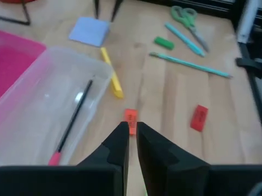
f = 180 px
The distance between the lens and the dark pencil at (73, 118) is 27.1 centimetres.
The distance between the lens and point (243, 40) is 48.9 centimetres.
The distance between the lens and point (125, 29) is 44.4 centimetres.
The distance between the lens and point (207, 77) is 38.9 centimetres.
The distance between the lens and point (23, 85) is 29.3 centimetres.
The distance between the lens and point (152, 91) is 34.0 centimetres.
